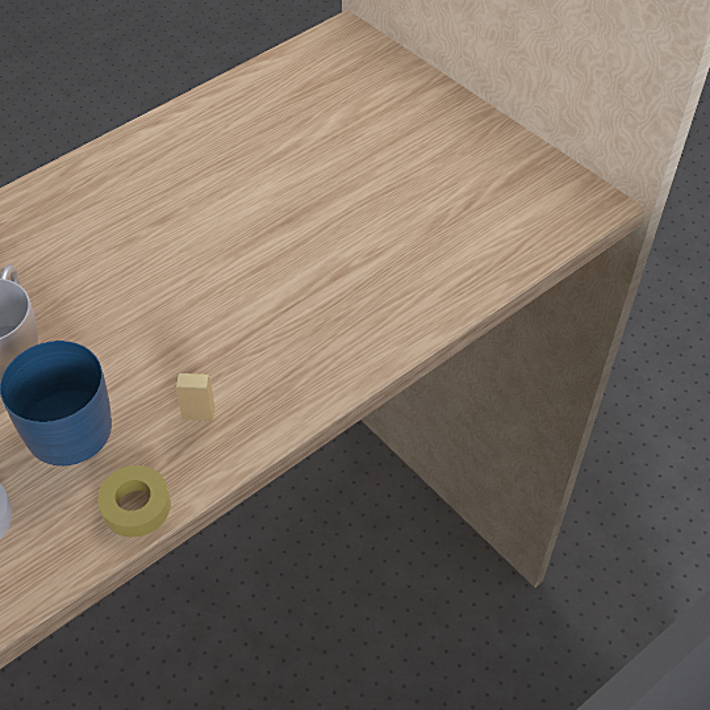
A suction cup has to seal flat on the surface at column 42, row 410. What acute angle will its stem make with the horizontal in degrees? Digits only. 89
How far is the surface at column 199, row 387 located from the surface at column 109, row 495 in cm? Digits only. 12.6
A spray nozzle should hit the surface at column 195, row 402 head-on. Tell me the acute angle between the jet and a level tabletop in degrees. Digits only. 0
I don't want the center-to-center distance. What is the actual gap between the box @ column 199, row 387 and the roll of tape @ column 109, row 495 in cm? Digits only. 6.9
